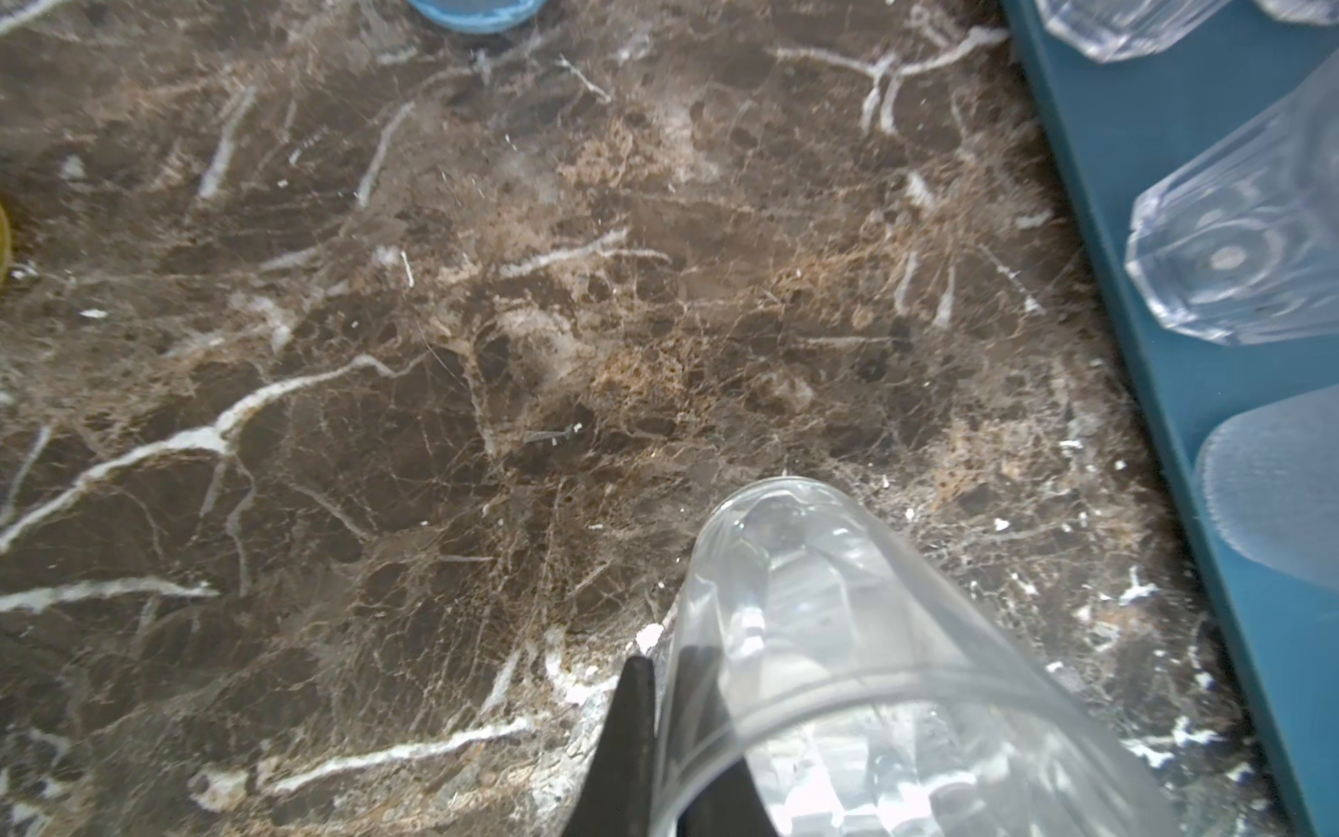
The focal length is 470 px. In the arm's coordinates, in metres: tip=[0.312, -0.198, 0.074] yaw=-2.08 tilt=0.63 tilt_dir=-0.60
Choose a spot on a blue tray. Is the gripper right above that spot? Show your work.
Blue tray: pixel (1132, 117)
Where the gripper would land: (664, 681)
Gap right in the picture ≈ 0.187 m
Gap up in the picture ≈ 0.170 m
Picture right, in the arm's axes = (cos(yaw), sin(yaw)) = (cos(-2.08), sin(-2.08)) = (-0.487, -0.873)
Picture up, in the arm's axes = (-sin(yaw), cos(yaw)) = (0.873, -0.487)
Move = gap right × picture right + gap up × picture up = 0.187 × (-0.487, -0.873) + 0.170 × (0.873, -0.487) = (0.057, -0.246) m
New position = tip + move = (0.312, -0.198) + (0.057, -0.246) = (0.369, -0.444) m
Distance to move = √(0.057² + (-0.246)²) = 0.253 m
Lined up (within 0.02 m)? 0.253 ≥ 0.02, so no
